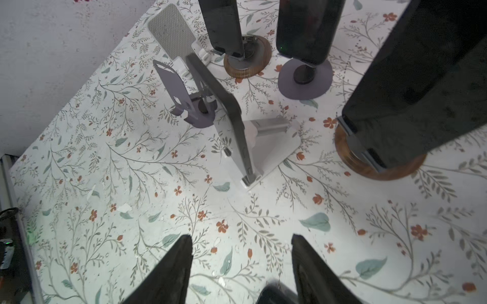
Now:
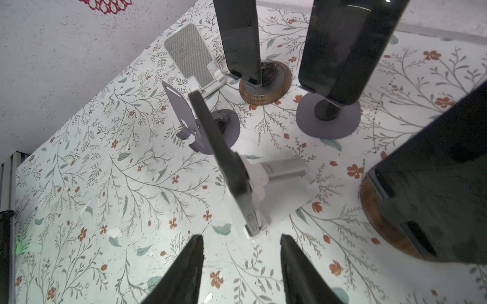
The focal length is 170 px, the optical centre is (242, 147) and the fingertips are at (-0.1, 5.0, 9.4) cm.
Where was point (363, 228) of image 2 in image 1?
[337, 165]
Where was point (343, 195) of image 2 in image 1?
[321, 143]
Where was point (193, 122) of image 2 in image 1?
[186, 96]
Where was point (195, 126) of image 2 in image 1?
[188, 100]
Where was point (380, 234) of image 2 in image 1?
[350, 168]
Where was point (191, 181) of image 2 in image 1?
[189, 153]
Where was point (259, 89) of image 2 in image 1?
[243, 62]
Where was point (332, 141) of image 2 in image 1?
[309, 101]
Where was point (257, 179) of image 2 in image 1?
[248, 131]
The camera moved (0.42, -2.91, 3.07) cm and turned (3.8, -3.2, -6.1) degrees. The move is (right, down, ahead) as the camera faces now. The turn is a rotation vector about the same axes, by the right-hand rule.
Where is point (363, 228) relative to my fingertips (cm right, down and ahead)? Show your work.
In image 1: (337, 165)
Lens distortion: small, but non-square pixels can throw off triangulation
Estimated depth: about 17.7 cm
Right of the camera: about 12.6 cm
Down from the camera: about 7.9 cm
Offset = (right, down, depth) - fingertips = (12.6, 7.9, 17.7) - (-0.1, 5.0, 9.4) = (12.7, 2.9, 8.3) cm
Between the fingers? no
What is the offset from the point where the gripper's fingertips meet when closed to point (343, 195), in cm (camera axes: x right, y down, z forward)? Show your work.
In image 1: (321, 143)
Lens distortion: small, but non-square pixels can throw off triangulation
Estimated depth: about 19.4 cm
Right of the camera: about 11.6 cm
Down from the camera: about 5.2 cm
Offset = (right, down, depth) - fingertips = (11.6, 5.2, 19.4) - (-0.1, 5.0, 9.4) = (11.7, 0.2, 10.0) cm
Between the fingers? no
